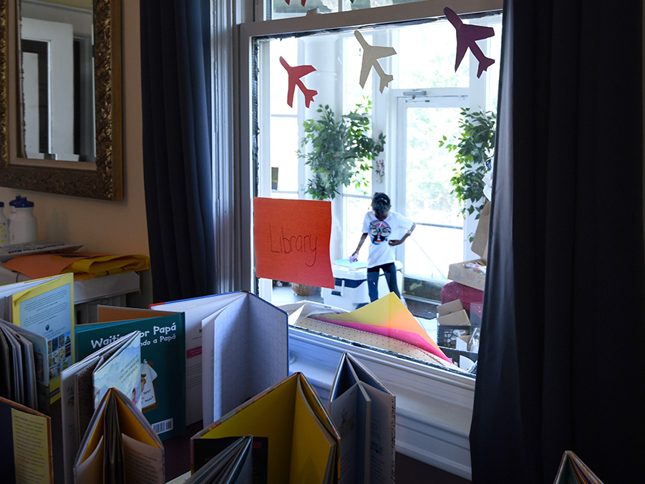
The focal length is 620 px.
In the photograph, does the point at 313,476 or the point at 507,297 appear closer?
the point at 313,476

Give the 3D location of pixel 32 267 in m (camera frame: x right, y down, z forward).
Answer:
(-0.86, 0.08, 1.84)

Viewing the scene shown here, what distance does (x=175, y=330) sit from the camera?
135 centimetres

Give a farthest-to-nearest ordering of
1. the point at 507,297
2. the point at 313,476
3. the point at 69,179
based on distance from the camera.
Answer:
the point at 69,179
the point at 507,297
the point at 313,476

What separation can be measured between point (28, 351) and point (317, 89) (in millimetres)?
900

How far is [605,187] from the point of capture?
915mm

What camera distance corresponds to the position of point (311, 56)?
61.7 inches

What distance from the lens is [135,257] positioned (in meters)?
1.94

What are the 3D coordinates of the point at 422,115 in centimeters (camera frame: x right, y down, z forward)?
(22, -28, 137)

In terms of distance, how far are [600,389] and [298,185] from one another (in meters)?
0.93

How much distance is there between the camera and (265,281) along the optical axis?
1.75 metres

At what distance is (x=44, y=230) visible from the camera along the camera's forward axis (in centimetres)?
240

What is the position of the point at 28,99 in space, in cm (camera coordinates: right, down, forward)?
(-112, -55, 236)

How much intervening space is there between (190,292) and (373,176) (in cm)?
60

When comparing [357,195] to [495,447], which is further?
[357,195]

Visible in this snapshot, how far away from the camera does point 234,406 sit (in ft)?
4.53

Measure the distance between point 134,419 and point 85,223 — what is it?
143cm

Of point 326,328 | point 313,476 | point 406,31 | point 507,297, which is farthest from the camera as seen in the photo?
point 326,328

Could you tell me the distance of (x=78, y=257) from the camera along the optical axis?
1.94 metres

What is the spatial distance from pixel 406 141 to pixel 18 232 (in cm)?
151

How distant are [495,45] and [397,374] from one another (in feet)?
2.48

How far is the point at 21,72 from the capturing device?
7.78ft

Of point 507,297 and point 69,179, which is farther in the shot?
point 69,179
